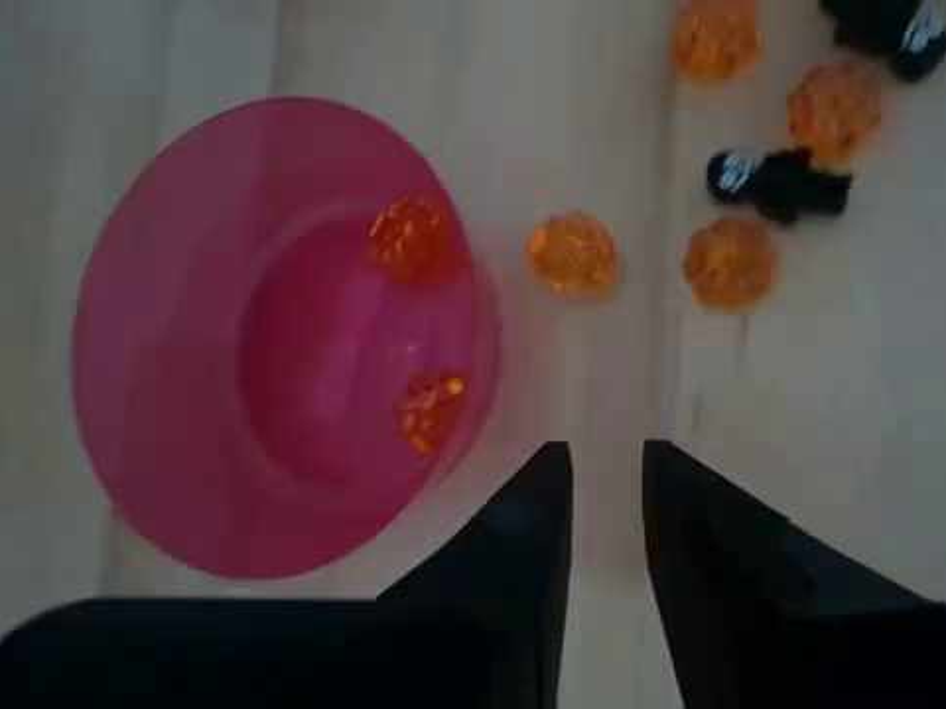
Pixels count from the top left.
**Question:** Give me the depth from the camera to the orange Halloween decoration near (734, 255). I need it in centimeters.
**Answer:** About 16.6 centimeters

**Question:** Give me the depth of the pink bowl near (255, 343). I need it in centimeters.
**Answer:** About 20.5 centimeters

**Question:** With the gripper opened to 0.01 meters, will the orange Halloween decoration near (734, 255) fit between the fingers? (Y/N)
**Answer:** N

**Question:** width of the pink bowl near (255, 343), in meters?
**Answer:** About 0.129 meters

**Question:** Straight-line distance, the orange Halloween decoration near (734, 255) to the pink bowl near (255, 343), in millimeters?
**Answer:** About 148 millimeters

